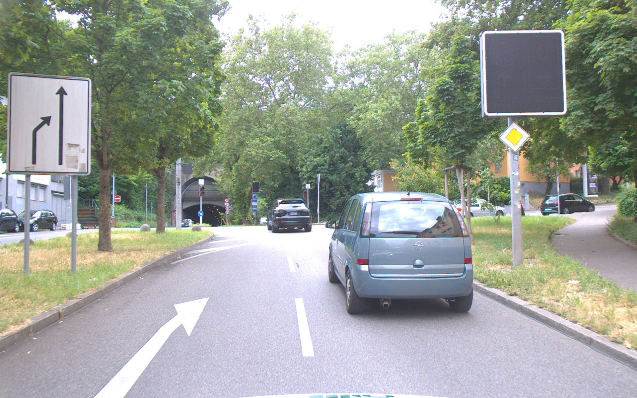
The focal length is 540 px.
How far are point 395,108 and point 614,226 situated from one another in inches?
1078

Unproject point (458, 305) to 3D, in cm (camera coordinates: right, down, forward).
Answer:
(158, 123, 627)

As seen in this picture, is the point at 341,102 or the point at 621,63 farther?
the point at 341,102

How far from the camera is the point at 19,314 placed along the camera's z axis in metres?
6.46

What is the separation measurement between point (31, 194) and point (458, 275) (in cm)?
4413

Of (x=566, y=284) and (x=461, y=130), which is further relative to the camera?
(x=461, y=130)

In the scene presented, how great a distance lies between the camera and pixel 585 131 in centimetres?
1068

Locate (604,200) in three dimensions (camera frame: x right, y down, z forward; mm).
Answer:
(28992, 417, 55261)

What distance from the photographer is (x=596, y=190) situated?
56.8 m

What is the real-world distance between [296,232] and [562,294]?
19713mm

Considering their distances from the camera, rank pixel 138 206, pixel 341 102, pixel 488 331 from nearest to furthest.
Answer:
1. pixel 488 331
2. pixel 341 102
3. pixel 138 206

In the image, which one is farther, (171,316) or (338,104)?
(338,104)

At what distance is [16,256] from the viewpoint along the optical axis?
1344 cm

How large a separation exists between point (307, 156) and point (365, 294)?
43.8 meters

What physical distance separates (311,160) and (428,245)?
4301 centimetres

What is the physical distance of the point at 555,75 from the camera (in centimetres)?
1004

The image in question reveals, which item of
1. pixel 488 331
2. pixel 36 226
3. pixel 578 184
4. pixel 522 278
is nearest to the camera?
pixel 488 331

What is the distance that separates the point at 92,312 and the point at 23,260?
6669 millimetres

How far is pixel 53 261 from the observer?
12004 millimetres

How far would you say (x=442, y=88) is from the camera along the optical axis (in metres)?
14.7

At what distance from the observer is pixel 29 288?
802cm

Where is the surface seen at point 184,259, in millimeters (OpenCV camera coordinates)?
(-3510, 1539, 13552)

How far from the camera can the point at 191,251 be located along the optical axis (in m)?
15.7
